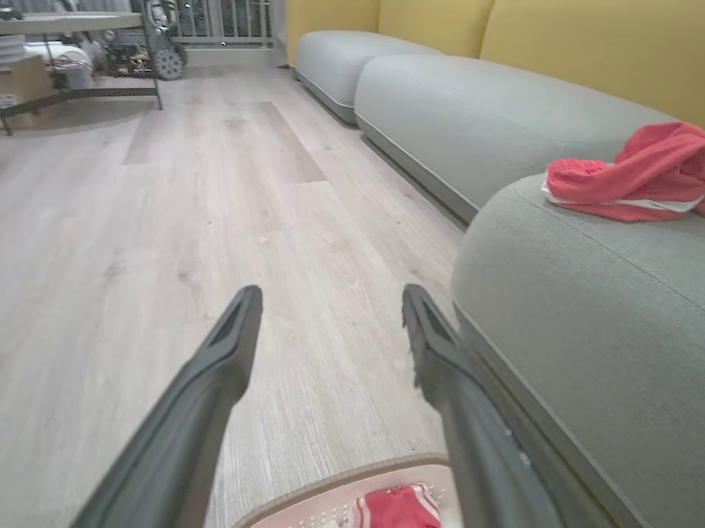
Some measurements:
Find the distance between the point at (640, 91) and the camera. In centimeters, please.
105.7 cm
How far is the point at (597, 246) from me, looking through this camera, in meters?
0.429 m
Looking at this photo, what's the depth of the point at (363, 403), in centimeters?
61.6 cm
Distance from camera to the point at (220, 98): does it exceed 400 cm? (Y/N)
N
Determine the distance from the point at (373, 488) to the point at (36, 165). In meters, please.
1.659 m
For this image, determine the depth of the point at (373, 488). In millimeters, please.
398 mm
